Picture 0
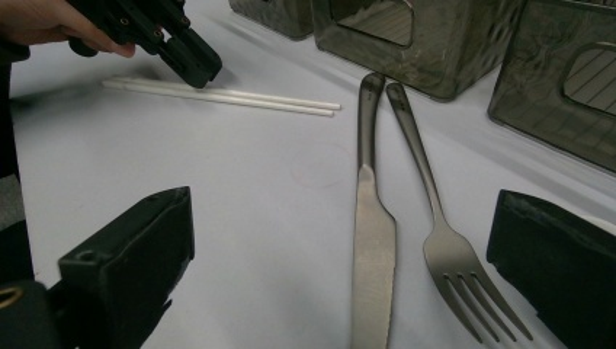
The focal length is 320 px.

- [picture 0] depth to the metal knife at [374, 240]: 15.9 cm
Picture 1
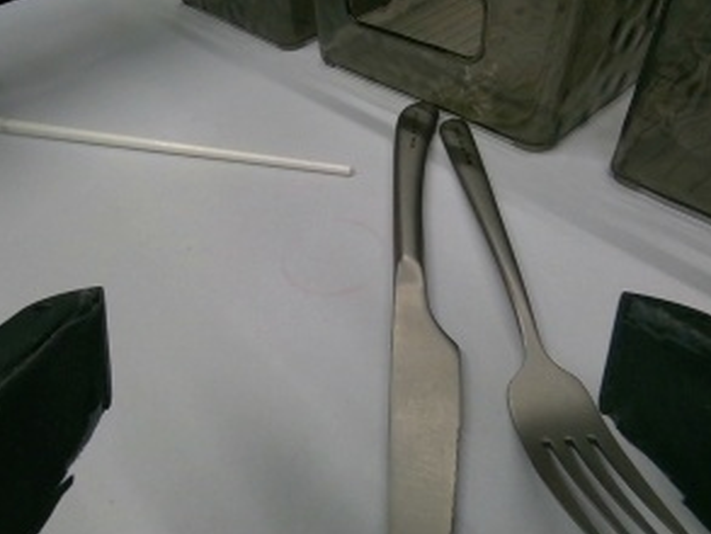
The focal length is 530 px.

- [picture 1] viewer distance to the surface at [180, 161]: 25.4 cm
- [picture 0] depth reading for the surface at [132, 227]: 6.5 cm
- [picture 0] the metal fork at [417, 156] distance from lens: 19.0 cm
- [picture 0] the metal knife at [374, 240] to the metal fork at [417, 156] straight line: 6.3 cm
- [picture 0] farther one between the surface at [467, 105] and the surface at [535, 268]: The surface at [467, 105]
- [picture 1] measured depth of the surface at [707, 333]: 7.4 cm
